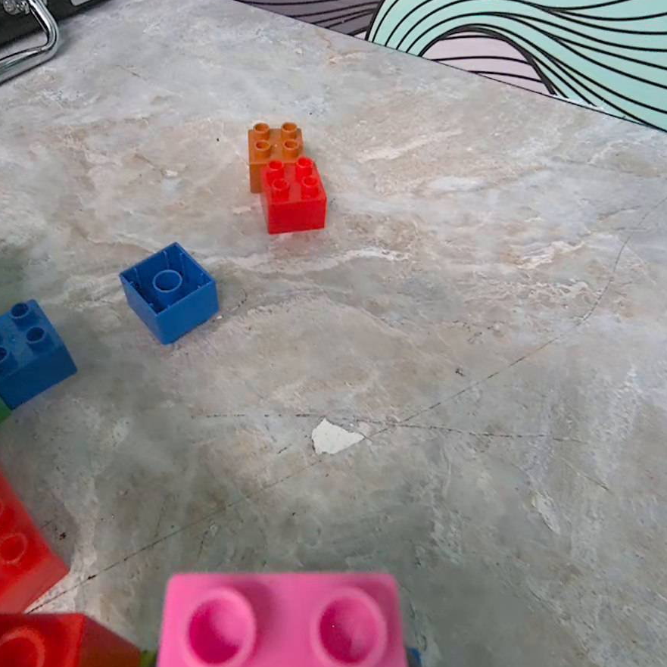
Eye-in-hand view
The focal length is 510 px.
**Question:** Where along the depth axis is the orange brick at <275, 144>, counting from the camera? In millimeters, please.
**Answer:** 303 millimeters

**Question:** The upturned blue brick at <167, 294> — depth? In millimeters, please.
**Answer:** 230 millimeters

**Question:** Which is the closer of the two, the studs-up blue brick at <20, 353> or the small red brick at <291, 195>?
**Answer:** the studs-up blue brick

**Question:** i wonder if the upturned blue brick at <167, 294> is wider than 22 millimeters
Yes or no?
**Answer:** yes

